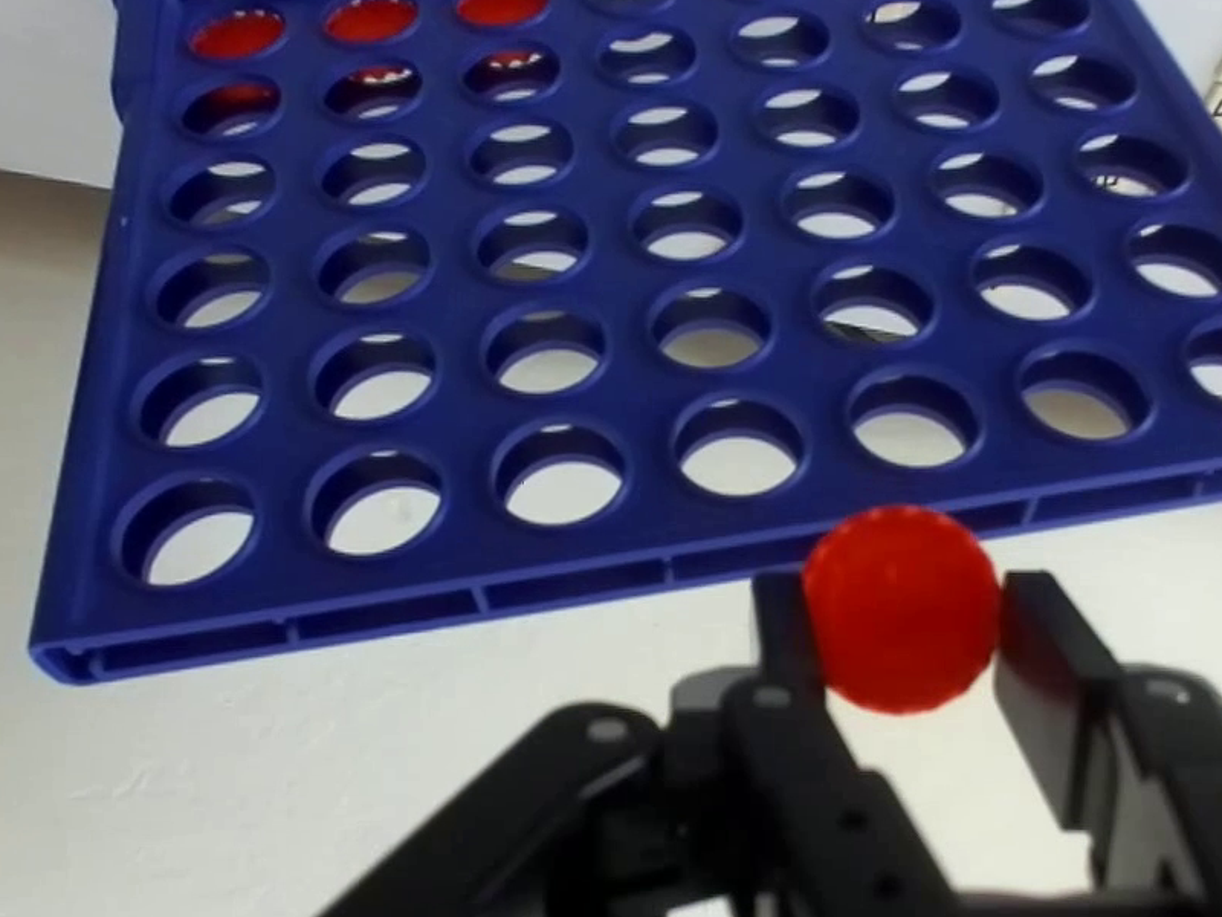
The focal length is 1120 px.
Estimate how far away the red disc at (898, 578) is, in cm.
16.2
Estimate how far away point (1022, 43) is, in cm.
28.7
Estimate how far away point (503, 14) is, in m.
0.297
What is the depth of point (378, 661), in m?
0.390
